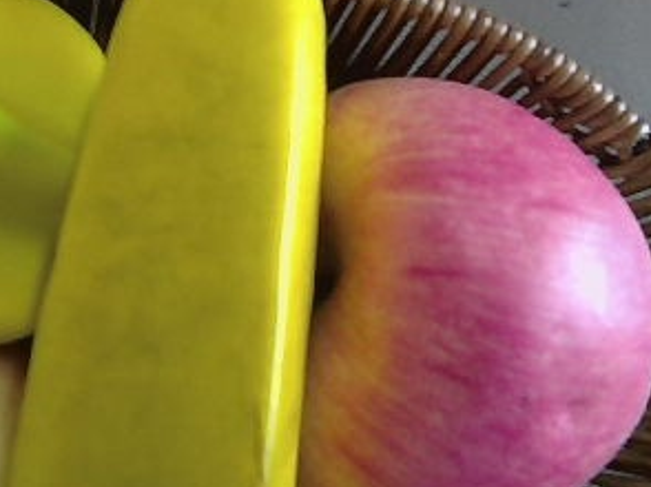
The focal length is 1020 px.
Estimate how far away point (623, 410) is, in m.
0.17
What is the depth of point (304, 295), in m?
0.15
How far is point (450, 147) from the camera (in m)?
0.17
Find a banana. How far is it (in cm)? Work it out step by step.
Location: (151, 485)
Edge pixels: (58, 260), (310, 284)
Apparent span = sqrt((310 - 58)**2 + (284 - 260)**2) = 253 px
True span ~ 3.6 cm
Distance = focal length * true span / apparent span = 1020 * 3.6 / 253 = 14.5 cm
